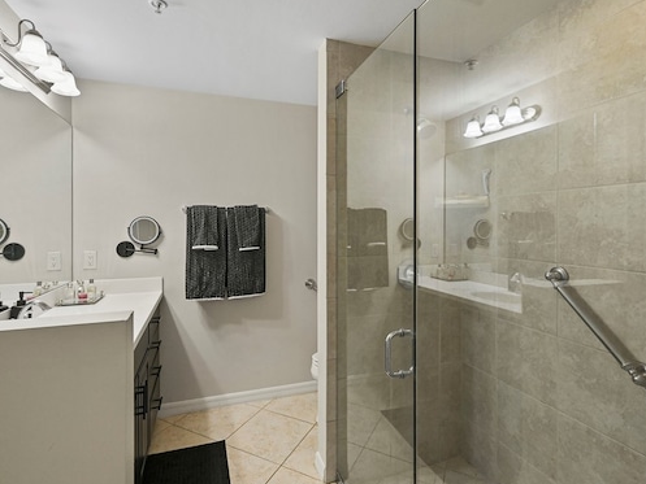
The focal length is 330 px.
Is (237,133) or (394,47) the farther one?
(237,133)

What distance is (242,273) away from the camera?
99.6 inches

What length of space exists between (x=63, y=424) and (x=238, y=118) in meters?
2.20

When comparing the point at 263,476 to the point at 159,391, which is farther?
the point at 159,391

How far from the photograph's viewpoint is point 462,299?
4.02ft

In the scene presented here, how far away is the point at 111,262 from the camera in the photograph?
7.63 feet

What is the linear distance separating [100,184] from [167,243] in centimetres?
60

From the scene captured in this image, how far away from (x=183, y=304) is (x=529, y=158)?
235cm

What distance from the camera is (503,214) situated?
1095 millimetres

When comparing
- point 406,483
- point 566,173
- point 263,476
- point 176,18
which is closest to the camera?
point 566,173

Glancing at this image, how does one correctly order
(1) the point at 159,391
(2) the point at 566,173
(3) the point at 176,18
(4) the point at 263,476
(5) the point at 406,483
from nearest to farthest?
(2) the point at 566,173, (5) the point at 406,483, (3) the point at 176,18, (4) the point at 263,476, (1) the point at 159,391

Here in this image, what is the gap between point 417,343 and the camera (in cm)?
130

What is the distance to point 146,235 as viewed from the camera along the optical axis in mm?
2396

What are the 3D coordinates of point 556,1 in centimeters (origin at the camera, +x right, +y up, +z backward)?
(64, 66, -91)

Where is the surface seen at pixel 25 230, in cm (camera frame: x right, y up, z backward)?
(-155, 6, -167)

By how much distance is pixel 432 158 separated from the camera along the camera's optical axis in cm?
124

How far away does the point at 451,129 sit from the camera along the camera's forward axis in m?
1.19

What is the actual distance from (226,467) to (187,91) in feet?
8.38

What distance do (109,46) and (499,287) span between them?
91.1 inches

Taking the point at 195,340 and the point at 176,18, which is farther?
the point at 195,340

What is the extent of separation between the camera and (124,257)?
235cm

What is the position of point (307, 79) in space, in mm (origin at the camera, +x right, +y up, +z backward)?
(-115, 1141, -2280)

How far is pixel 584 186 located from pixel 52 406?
5.54 feet
